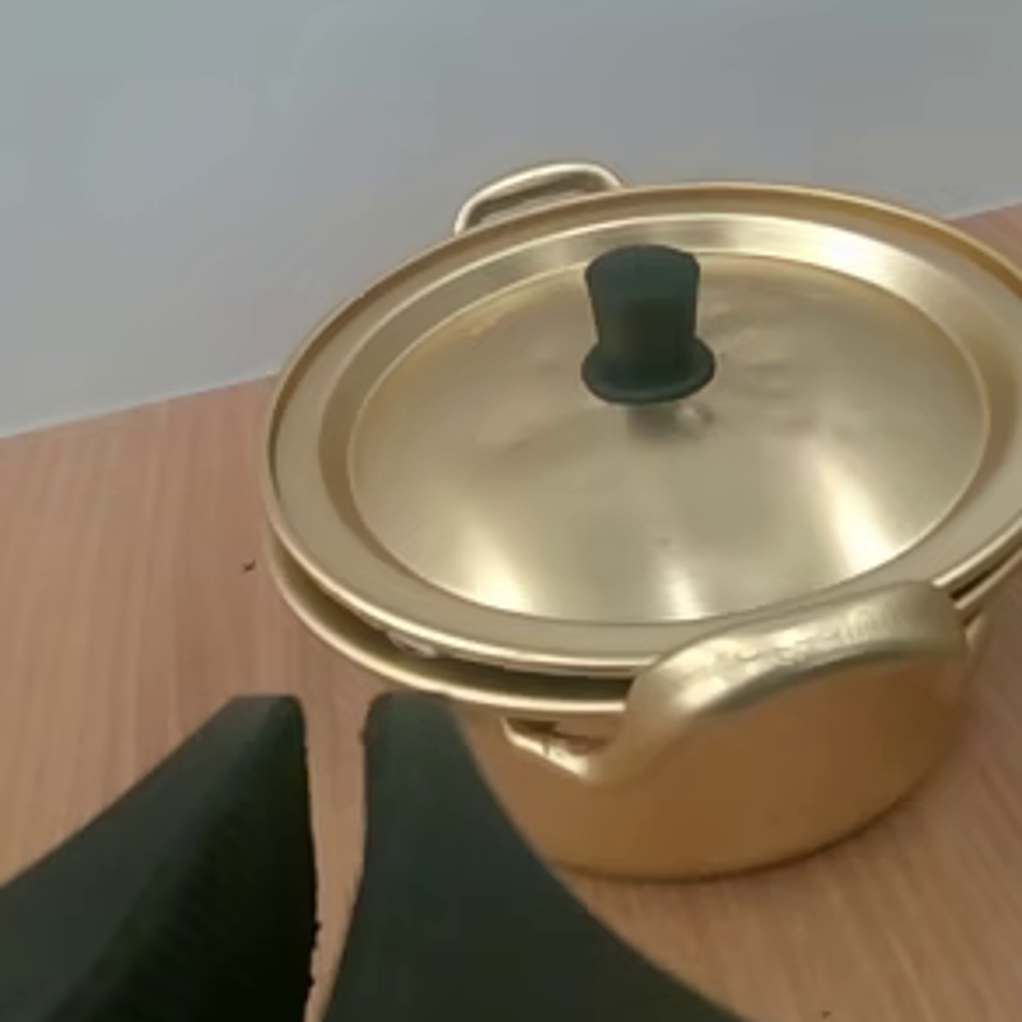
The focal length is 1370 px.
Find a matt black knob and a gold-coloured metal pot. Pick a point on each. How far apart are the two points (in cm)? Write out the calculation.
Matt black knob: pixel (649, 320), depth ≈ 27.2 cm
Gold-coloured metal pot: pixel (757, 761), depth ≈ 23.4 cm
Difference in the image plane ≈ 8.1 cm
Depth difference = 27.2 − 23.4 = 3.8 cm
Total distance = √(difference in the image plane² + depth difference²) = √(8.1² + 3.8²) = 8.9 cm
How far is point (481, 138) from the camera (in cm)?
46.7
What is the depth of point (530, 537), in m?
0.257
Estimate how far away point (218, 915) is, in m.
0.094
